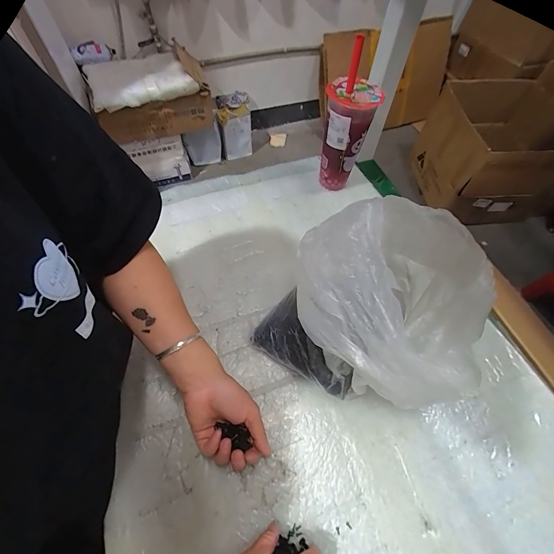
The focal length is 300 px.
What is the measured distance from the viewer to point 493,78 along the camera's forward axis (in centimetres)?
155.0

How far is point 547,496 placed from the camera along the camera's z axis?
1.190 feet

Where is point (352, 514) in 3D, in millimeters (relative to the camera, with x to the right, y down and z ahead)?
(86, 273, 349)

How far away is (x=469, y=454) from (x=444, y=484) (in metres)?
0.051

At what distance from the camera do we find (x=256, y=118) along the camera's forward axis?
1.835 meters

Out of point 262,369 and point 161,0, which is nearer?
point 262,369

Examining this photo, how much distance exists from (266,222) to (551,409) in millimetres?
509

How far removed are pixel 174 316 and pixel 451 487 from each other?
1.272 ft

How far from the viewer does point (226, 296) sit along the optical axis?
0.485 metres

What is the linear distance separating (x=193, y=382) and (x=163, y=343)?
55 mm

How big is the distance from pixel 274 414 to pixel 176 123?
4.634 feet

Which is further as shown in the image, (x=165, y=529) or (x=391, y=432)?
(x=391, y=432)

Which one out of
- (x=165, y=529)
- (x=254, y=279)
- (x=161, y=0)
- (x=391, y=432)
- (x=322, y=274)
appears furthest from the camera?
(x=161, y=0)

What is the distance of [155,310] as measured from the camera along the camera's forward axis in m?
0.342

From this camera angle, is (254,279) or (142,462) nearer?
(142,462)

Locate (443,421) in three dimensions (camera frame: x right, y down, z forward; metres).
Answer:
(0.220, 0.190, 0.402)

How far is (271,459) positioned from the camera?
0.374m

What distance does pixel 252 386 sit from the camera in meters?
0.418

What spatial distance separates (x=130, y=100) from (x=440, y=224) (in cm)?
140.3

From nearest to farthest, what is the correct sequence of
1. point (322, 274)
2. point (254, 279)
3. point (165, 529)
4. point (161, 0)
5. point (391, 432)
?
point (322, 274)
point (165, 529)
point (391, 432)
point (254, 279)
point (161, 0)

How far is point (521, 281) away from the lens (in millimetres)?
1546

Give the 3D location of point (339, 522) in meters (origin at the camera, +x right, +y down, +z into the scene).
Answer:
(0.071, 0.278, 0.345)

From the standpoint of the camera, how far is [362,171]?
2.140 ft
